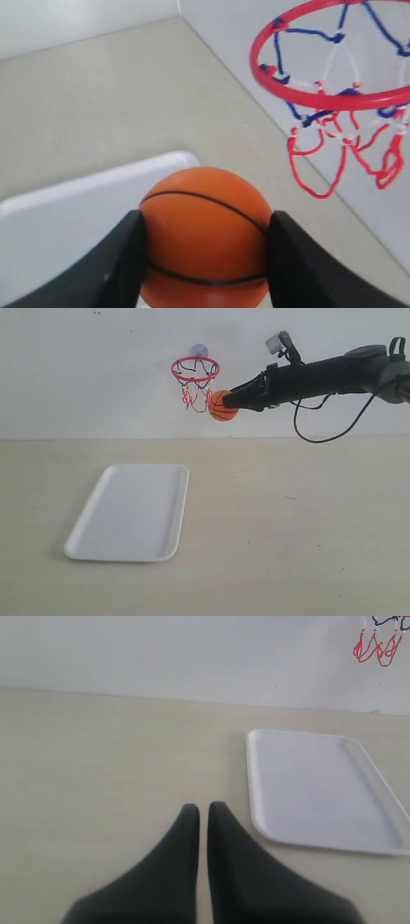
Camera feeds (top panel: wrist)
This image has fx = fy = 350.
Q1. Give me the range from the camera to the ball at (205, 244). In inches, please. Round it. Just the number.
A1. 4

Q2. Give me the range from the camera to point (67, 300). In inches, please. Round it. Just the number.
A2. 3

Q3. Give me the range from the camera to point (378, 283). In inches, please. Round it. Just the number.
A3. 12

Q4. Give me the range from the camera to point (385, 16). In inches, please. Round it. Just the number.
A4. 9

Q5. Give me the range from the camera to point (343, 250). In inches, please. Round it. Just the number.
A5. 13

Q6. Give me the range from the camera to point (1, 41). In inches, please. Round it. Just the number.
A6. 30

